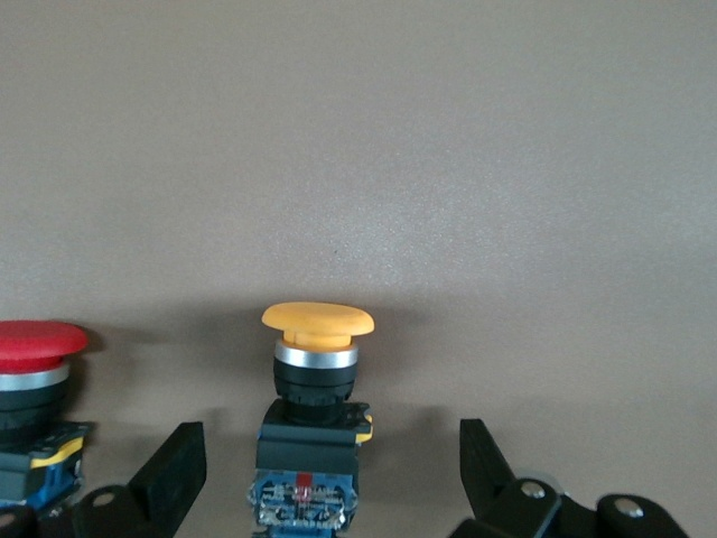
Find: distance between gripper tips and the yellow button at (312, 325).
4.3 cm.

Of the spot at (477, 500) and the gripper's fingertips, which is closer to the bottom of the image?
The spot at (477, 500).

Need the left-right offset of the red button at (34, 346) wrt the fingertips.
10.4 cm left.

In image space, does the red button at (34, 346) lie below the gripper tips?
No.

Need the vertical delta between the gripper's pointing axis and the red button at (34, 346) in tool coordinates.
3.4 cm up.

